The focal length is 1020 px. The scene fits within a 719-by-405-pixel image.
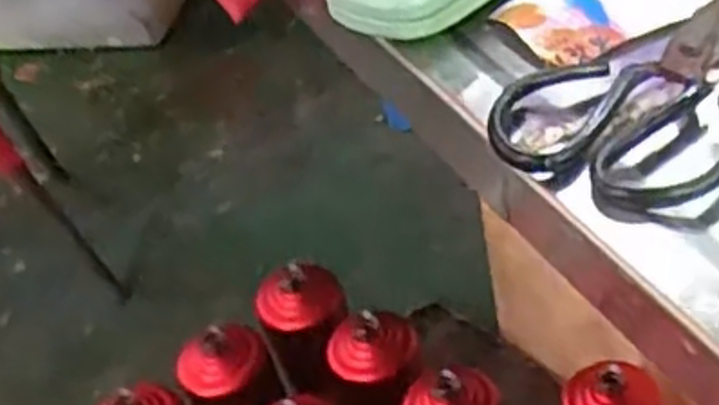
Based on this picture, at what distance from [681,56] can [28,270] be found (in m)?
1.13

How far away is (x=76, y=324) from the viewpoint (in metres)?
1.37

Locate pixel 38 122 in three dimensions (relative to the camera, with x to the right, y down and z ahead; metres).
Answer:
(-0.479, -0.120, 1.661)

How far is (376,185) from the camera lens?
148.2cm

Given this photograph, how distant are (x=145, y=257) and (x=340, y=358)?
1.863 feet

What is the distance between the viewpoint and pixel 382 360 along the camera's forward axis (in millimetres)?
941

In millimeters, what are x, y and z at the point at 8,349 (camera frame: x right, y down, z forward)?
(-436, 187, 1366)

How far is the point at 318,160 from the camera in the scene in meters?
1.54

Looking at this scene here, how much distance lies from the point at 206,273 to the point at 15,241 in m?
0.26

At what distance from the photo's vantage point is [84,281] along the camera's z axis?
1411 mm

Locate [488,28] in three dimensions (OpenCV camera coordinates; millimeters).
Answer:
(68, -91, 536)

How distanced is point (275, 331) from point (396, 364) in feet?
0.44

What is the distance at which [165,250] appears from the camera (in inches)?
57.28

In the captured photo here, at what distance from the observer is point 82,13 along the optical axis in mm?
1881

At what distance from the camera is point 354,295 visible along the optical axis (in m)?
1.33

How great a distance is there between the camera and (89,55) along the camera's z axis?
1914mm
